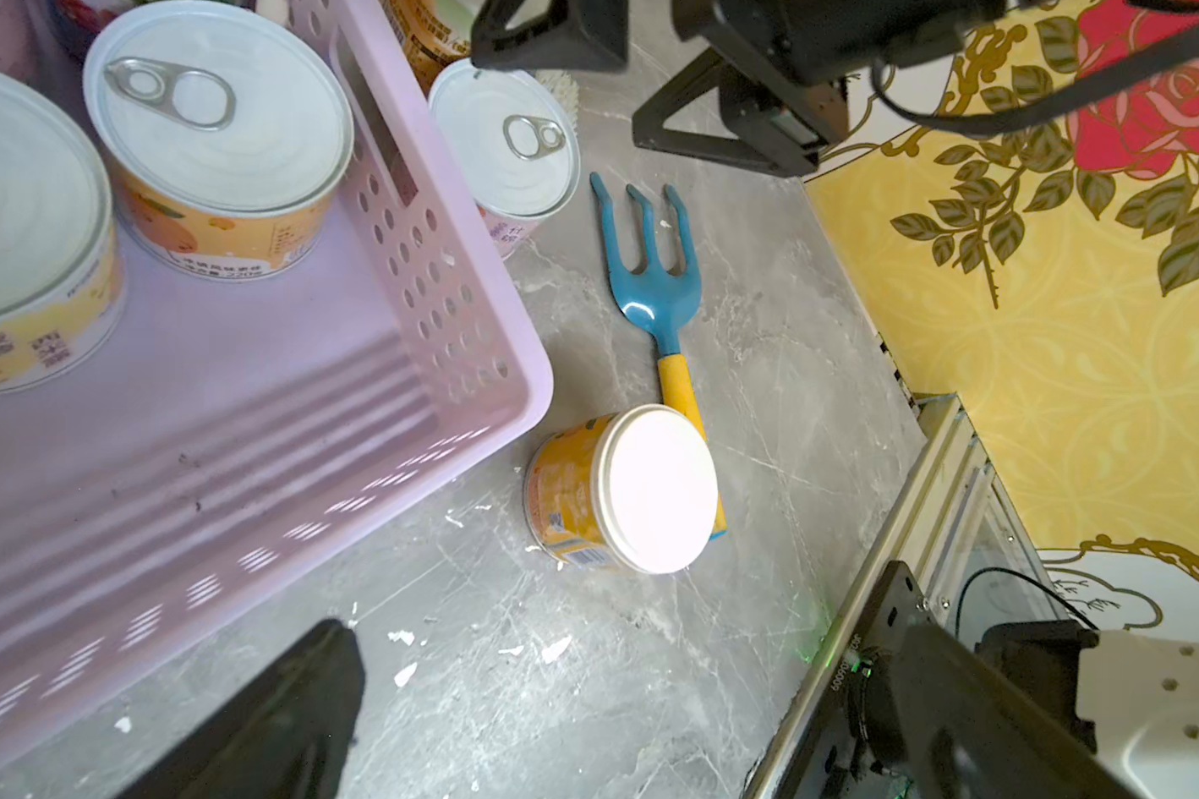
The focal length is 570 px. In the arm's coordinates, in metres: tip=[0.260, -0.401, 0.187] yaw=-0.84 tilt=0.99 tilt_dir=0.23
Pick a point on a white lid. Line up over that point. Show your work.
White lid: at (637, 493)
Where the gripper would land: (362, 598)
Error right in the picture ≈ 0.086 m
Error up in the picture ≈ 0.038 m
Picture right, in the arm's axes = (cos(yaw), sin(yaw)) = (cos(-0.84), sin(-0.84)) = (0.667, -0.745)
Picture up, in the arm's axes = (-sin(yaw), cos(yaw)) = (0.745, 0.667)
Move = error right × picture right + error up × picture up = 0.086 × (0.667, -0.745) + 0.038 × (0.745, 0.667) = (0.086, -0.039) m
Target = tip + move = (0.260, -0.401) + (0.086, -0.039) = (0.346, -0.440) m
Length of the move = √(0.086² + (-0.039)²) = 0.094 m
Lined up before the move (within 0.02 m)? 0.094 ≥ 0.02, so no
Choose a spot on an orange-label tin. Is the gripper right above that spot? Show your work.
Orange-label tin: at (215, 132)
Where the gripper would land: (362, 598)
Error right in the picture ≈ -0.081 m
Error up in the picture ≈ 0.139 m
Picture right, in the arm's axes = (cos(yaw), sin(yaw)) = (cos(-0.84), sin(-0.84)) = (0.667, -0.745)
Picture up, in the arm's axes = (-sin(yaw), cos(yaw)) = (0.745, 0.667)
Move = error right × picture right + error up × picture up = -0.081 × (0.667, -0.745) + 0.139 × (0.745, 0.667) = (0.050, 0.153) m
Target = tip + move = (0.260, -0.401) + (0.050, 0.153) = (0.310, -0.248) m
Length of the move = √(0.050² + 0.153²) = 0.161 m
Lined up (within 0.02 m)? 0.161 ≥ 0.02, so no
